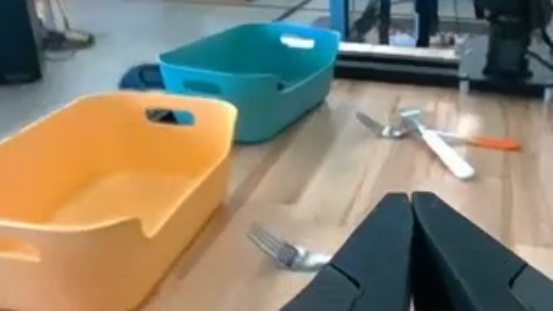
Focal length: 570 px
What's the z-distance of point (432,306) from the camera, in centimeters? 8.4 centimeters.
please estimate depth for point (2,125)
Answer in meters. Roughly 2.972 meters.
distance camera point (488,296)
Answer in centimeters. I'd estimate 6.4 centimeters.
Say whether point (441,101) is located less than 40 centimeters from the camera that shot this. no
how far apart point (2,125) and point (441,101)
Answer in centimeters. approx 273.7 centimeters
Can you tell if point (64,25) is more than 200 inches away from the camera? no
